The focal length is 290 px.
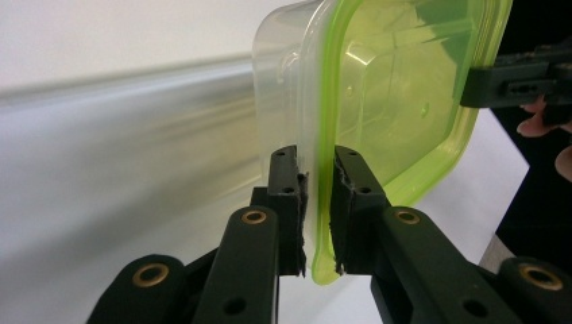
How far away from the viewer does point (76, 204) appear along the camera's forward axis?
0.141 meters

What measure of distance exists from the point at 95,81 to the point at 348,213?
0.157m

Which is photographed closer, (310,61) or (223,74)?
(310,61)

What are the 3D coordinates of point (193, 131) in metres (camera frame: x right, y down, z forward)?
(-0.060, -0.020, 0.189)

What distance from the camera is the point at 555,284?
0.055m

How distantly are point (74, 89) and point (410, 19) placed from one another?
181mm

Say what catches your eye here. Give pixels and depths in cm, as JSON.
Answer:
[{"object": "container", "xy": [391, 87], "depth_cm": 16.6}]

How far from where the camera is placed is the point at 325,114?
8.9cm

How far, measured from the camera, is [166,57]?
7.30 inches

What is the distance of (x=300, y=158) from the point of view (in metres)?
0.100

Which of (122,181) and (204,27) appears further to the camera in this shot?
(204,27)

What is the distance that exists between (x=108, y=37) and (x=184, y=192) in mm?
102

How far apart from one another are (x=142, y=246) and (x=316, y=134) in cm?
11.2

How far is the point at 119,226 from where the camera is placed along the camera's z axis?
147 millimetres

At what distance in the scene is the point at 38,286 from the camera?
12.2cm

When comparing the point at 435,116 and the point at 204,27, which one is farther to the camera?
the point at 204,27

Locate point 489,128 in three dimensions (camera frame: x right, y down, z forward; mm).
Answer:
(293, -48, 420)

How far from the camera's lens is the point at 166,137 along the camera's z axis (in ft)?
0.585
